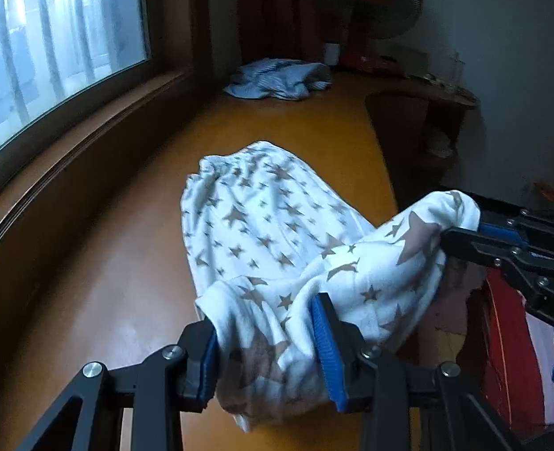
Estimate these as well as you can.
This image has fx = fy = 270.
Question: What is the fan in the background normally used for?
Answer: It is normally used to blow air around and keep people cool.

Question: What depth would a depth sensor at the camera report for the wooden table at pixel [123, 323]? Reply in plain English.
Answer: From where the picture was taken, the wooden table at pixel [123, 323] is about 22.0 centimetres away.

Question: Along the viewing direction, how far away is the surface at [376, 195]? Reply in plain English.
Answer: From the viewpoint of this photo, the surface at [376, 195] is 35.9 centimetres away.

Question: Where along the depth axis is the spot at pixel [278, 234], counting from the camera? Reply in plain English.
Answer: In this image, the depth of the spot at pixel [278, 234] is roughly 26.1 centimetres.

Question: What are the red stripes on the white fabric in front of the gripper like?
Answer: The white fabric doesn't have red stripes; it is printed with grey stars.

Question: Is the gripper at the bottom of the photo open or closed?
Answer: It looks partly open, with its two fingers apart and white fabric between them.

